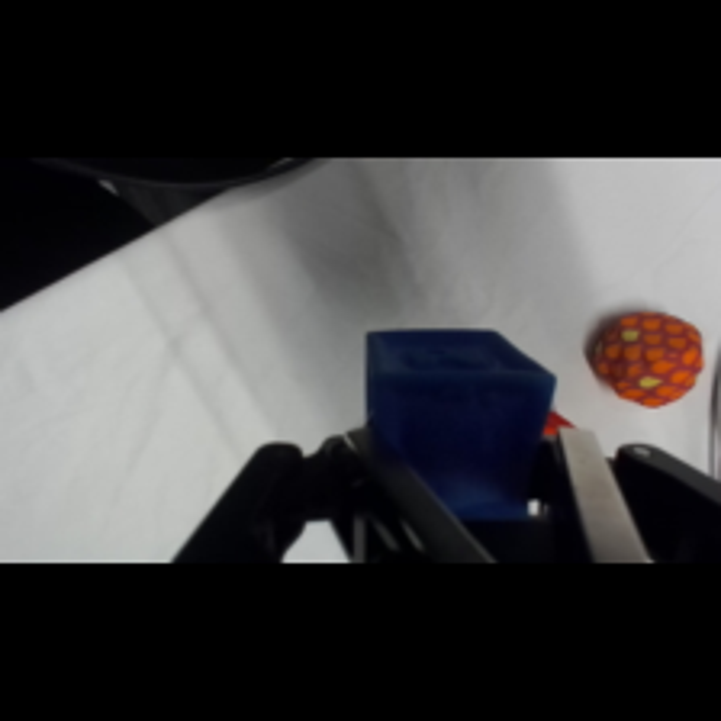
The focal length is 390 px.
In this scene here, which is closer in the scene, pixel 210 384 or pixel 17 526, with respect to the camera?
pixel 210 384

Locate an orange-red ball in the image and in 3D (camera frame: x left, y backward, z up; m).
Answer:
[645,355], at (-0.204, -0.281, 0.007)

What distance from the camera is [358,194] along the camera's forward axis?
11.75 inches

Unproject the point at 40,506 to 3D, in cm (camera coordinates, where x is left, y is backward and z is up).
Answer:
(29.5, -35.7, -13.0)

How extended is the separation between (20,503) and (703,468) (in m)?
0.620

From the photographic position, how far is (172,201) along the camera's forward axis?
0.299 m

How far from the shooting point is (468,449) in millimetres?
117

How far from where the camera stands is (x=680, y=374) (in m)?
0.277

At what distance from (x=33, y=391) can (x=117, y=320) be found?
101mm

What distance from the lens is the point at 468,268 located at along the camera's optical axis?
311 mm

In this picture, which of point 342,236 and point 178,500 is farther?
point 178,500

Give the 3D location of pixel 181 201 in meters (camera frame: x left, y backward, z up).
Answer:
(0.138, -0.299, 0.127)

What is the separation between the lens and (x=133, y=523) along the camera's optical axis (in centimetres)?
36.1

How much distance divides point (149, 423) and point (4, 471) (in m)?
0.143

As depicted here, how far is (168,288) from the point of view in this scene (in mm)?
314

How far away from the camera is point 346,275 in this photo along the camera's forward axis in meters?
0.312

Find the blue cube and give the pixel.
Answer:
[458,416]

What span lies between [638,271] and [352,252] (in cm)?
23.0

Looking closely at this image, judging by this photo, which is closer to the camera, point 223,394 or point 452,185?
point 452,185
